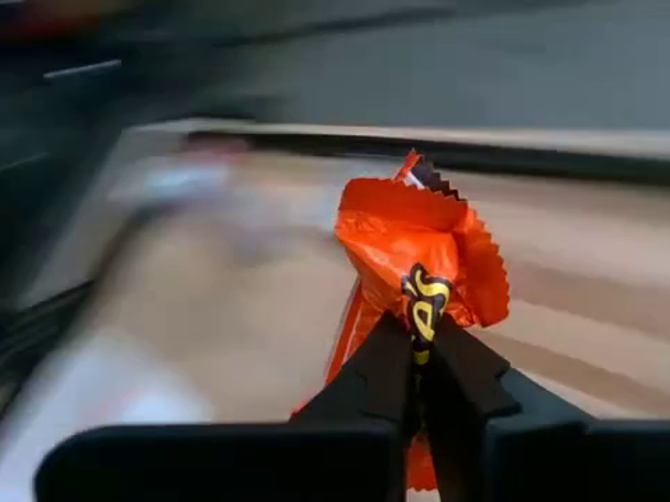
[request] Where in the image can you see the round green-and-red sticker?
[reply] not in the image
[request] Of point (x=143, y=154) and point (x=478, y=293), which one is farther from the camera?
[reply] point (x=143, y=154)
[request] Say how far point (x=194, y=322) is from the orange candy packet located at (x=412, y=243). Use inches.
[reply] 16.7 inches
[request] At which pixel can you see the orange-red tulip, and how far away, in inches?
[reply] not in this picture
